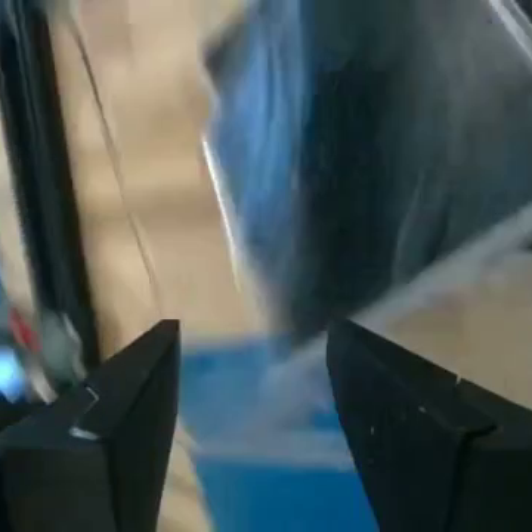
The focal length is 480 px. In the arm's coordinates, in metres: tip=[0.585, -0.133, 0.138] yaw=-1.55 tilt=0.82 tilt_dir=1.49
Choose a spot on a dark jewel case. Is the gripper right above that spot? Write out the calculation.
Dark jewel case: pixel (414, 163)
Where the gripper would land: (486, 249)
Gap right in the picture ≈ -0.034 m
Gap up in the picture ≈ 0.033 m
Picture right, in the arm's axes = (cos(yaw), sin(yaw)) = (cos(-1.55), sin(-1.55)) = (0.021, -1.000)
Picture up, in the arm's axes = (-sin(yaw), cos(yaw)) = (1.000, 0.021)
Move = gap right × picture right + gap up × picture up = -0.034 × (0.021, -1.000) + 0.033 × (1.000, 0.021) = (0.032, 0.035) m
Goal = tip + move = (0.585, -0.133) + (0.032, 0.035) = (0.617, -0.098) m
Distance to move = √(0.032² + 0.035²) = 0.047 m
Lined up (within 0.02 m)? 0.047 ≥ 0.02, so no
